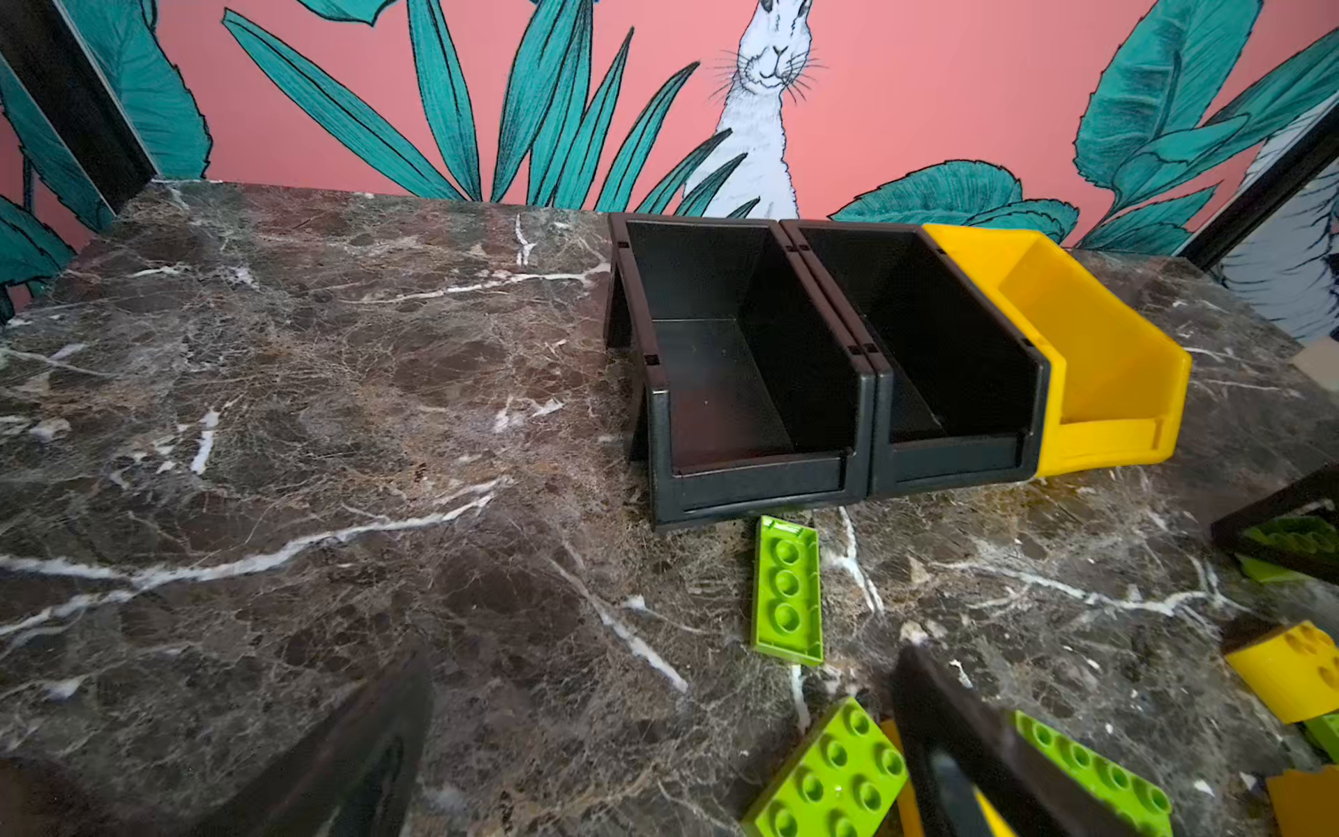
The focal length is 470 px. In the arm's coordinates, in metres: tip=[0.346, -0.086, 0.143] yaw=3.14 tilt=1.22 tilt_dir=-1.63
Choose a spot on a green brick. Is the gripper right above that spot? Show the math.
Green brick: at (1141, 803)
Going straight down, the gripper lands at: (598, 775)
Gap right in the image ≈ 0.232 m
Gap up in the image ≈ -0.009 m
Image right, in the arm's axes = (cos(yaw), sin(yaw)) = (cos(3.14), sin(3.14)) = (-1.000, 0.002)
Image up, in the arm's axes = (-sin(yaw), cos(yaw)) = (-0.002, -1.000)
Move = gap right × image right + gap up × image up = 0.232 × (-1.000, 0.002) + (-0.009) × (-0.002, -1.000) = (-0.232, 0.009) m
Target = tip + move = (0.346, -0.086) + (-0.232, 0.009) = (0.114, -0.077) m
Length of the move = √((-0.232)² + 0.009²) = 0.232 m
Lined up (within 0.02 m)? 0.232 ≥ 0.02, so no
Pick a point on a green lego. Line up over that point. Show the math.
Green lego: at (788, 602)
Going straight down, the gripper lands at: (598, 775)
Gap right in the image ≈ 0.087 m
Gap up in the image ≈ 0.064 m
Image right, in the arm's axes = (cos(yaw), sin(yaw)) = (cos(3.14), sin(3.14)) = (-1.000, 0.002)
Image up, in the arm's axes = (-sin(yaw), cos(yaw)) = (-0.002, -1.000)
Move = gap right × image right + gap up × image up = 0.087 × (-1.000, 0.002) + 0.064 × (-0.002, -1.000) = (-0.087, -0.064) m
Target = tip + move = (0.346, -0.086) + (-0.087, -0.064) = (0.259, -0.150) m
Length of the move = √((-0.087)² + (-0.064)²) = 0.108 m
Lined up already (within 0.02 m)? 0.108 ≥ 0.02, so no
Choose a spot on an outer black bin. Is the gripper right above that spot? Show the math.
Outer black bin: at (755, 376)
Going straight down, the gripper lands at: (598, 775)
Gap right in the image ≈ 0.096 m
Gap up in the image ≈ 0.217 m
Image right, in the arm's axes = (cos(yaw), sin(yaw)) = (cos(3.14), sin(3.14)) = (-1.000, 0.002)
Image up, in the arm's axes = (-sin(yaw), cos(yaw)) = (-0.002, -1.000)
Move = gap right × image right + gap up × image up = 0.096 × (-1.000, 0.002) + 0.217 × (-0.002, -1.000) = (-0.096, -0.217) m
Target = tip + move = (0.346, -0.086) + (-0.096, -0.217) = (0.250, -0.303) m
Length of the move = √((-0.096)² + (-0.217)²) = 0.237 m
Lined up (within 0.02 m)? 0.237 ≥ 0.02, so no
